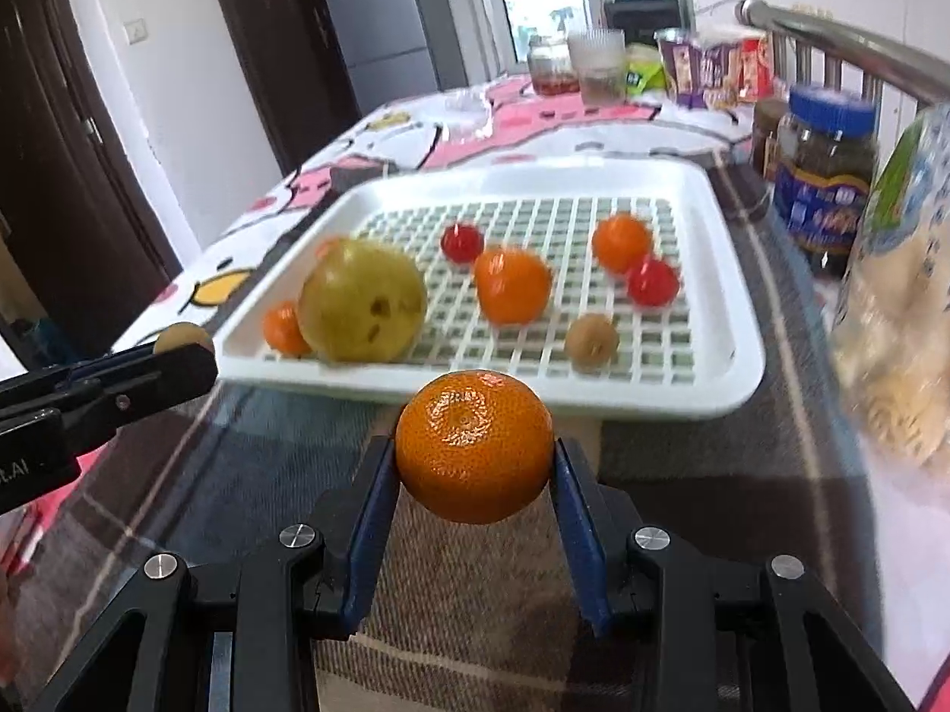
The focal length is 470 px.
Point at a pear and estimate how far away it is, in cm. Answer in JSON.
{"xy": [363, 302], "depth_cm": 22.4}
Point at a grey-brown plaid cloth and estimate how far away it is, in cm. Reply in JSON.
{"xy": [473, 695], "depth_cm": 13.0}
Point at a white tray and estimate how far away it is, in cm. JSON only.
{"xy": [724, 384], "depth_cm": 17.1}
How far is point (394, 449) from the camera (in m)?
0.114
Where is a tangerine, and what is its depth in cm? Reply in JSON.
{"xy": [285, 328], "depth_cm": 26.6}
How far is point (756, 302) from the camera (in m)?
0.246
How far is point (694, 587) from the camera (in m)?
0.061
